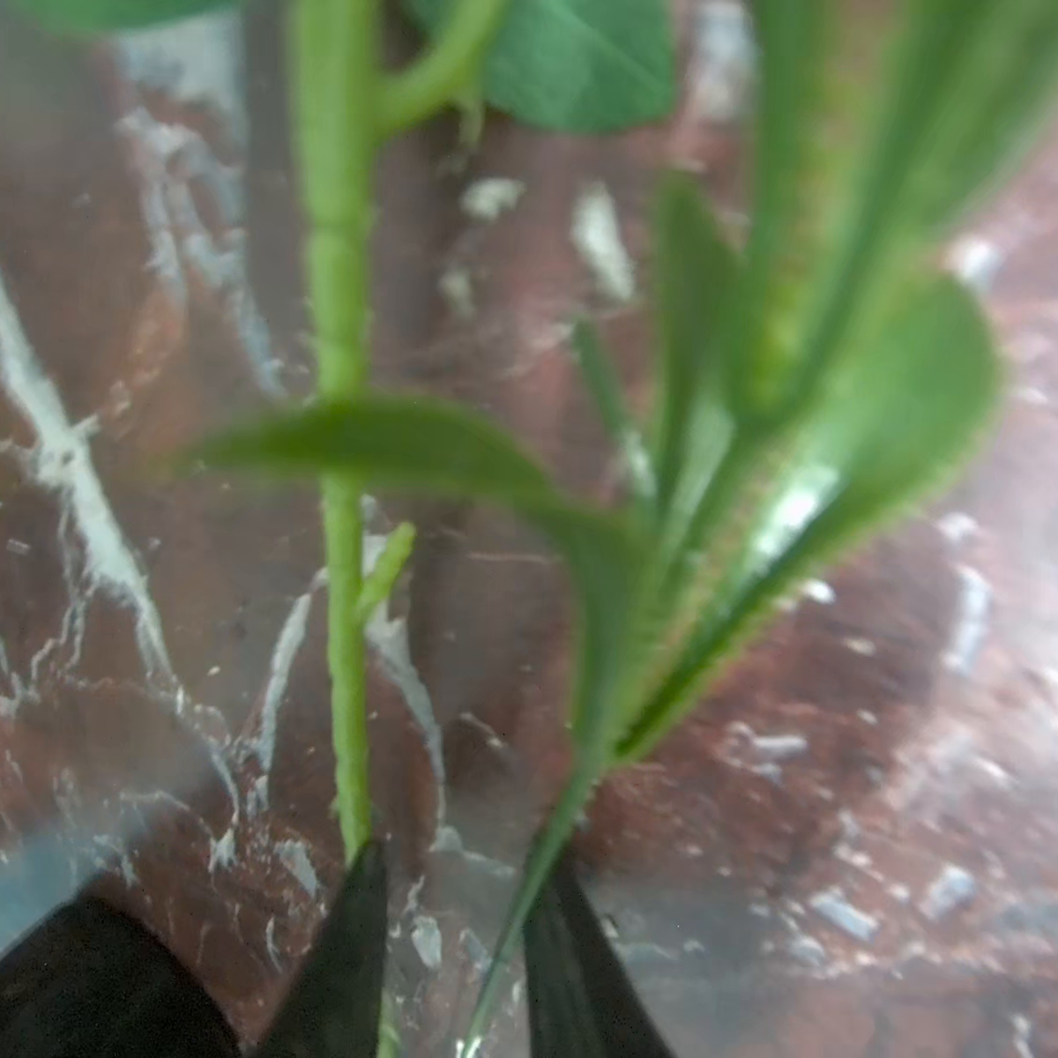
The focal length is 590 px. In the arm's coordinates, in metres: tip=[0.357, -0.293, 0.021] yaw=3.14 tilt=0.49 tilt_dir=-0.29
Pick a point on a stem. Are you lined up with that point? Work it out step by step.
Stem: at (431, 82)
Going straight down, the gripper lands at: (475, 831)
Error right in the picture ≈ -0.004 m
Error up in the picture ≈ 0.101 m
Picture right, in the arm's axes = (cos(yaw), sin(yaw)) = (cos(3.14), sin(3.14)) = (-1.000, 0.002)
Picture up, in the arm's axes = (-sin(yaw), cos(yaw)) = (-0.002, -1.000)
Move = error right × picture right + error up × picture up = -0.004 × (-1.000, 0.002) + 0.101 × (-0.002, -1.000) = (0.004, -0.101) m
Target = tip + move = (0.357, -0.293) + (0.004, -0.101) = (0.361, -0.394) m
Distance to move = √(0.004² + (-0.101)²) = 0.101 m
Lined up (within 0.02 m)? 0.101 ≥ 0.02, so no
